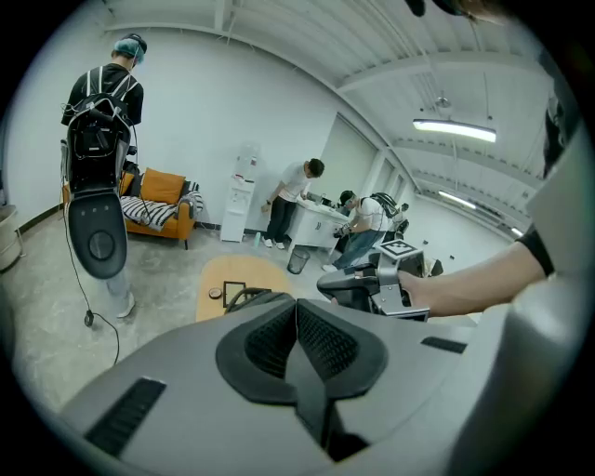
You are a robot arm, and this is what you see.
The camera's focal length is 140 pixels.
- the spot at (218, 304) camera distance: 0.5 metres
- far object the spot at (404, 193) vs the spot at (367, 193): The spot at (404, 193)
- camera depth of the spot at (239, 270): 0.7 metres
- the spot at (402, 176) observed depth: 3.3 metres
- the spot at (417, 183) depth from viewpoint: 3.5 metres
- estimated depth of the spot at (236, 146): 1.5 metres
